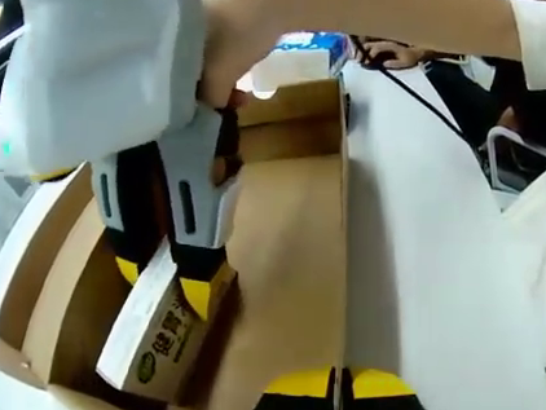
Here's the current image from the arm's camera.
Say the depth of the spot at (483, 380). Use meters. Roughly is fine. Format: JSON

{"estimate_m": 0.11}

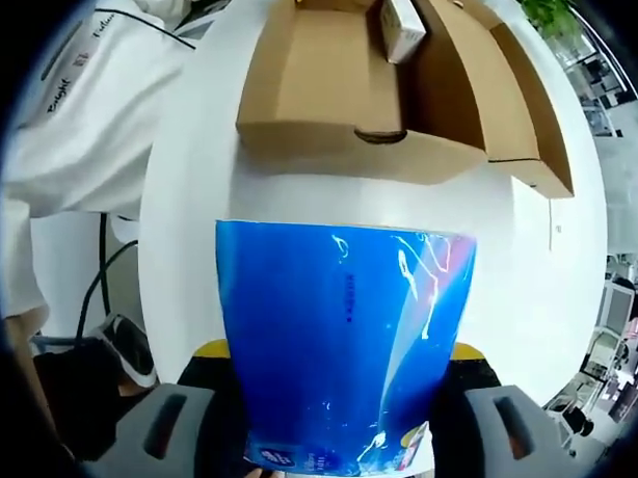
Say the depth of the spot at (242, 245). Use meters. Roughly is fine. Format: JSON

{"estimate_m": 0.07}

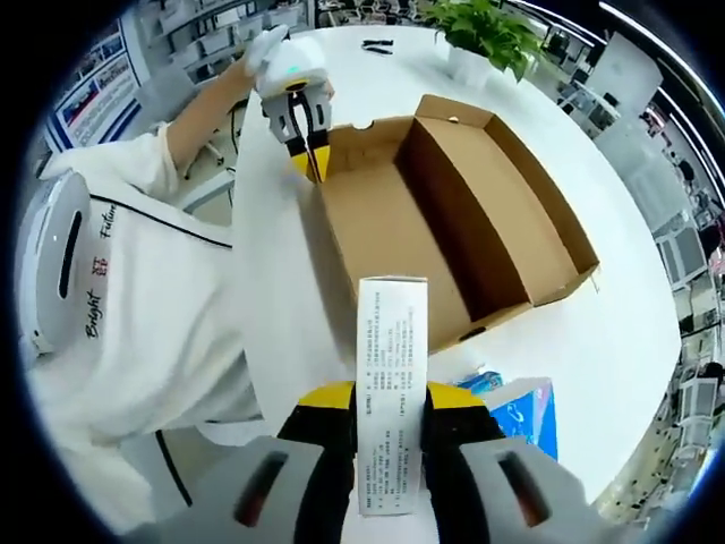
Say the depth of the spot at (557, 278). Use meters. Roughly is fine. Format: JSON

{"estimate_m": 0.24}

